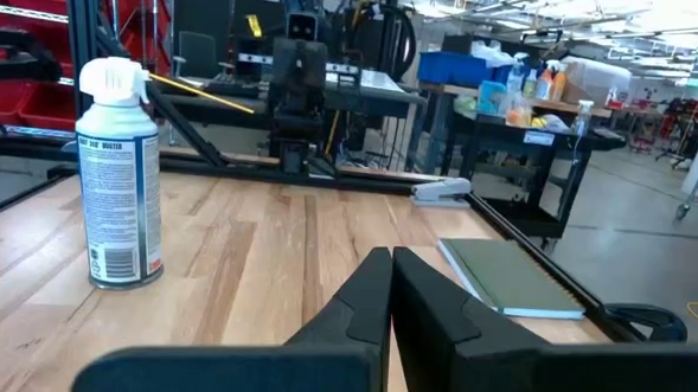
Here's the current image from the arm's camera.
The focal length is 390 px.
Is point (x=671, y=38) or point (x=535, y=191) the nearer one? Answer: Point (x=535, y=191), it seems.
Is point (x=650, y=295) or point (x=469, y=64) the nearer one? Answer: Point (x=650, y=295), it seems.
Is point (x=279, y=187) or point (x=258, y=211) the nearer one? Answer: Point (x=258, y=211), it seems.
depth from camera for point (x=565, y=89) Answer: About 257 cm from the camera.
